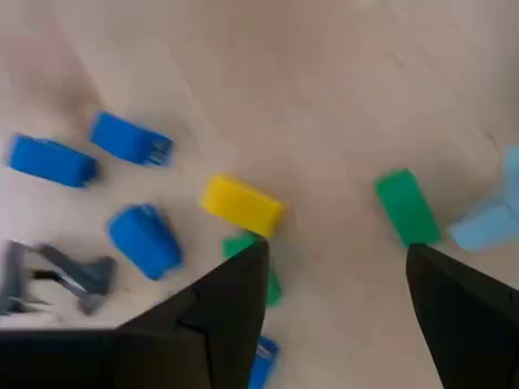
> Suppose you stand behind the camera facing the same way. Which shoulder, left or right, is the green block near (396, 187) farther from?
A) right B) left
B)
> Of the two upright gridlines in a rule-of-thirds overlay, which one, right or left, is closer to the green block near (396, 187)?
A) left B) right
B)
